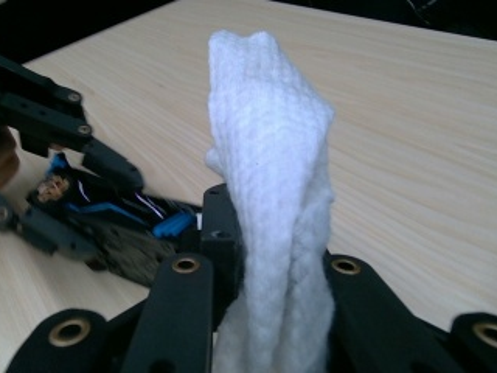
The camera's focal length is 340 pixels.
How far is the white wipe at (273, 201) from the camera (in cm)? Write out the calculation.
Actual size ≈ 2.6 cm
Edges: (232, 201), (333, 201)
Size in pixels = 333 − 232 = 101 px
Distance from the camera = focal length × actual size ÷ size in pixels = 340 × 2.6 ÷ 101 = 8.8 cm
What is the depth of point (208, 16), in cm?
48.0
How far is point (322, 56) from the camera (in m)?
0.344
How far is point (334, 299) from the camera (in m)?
0.065
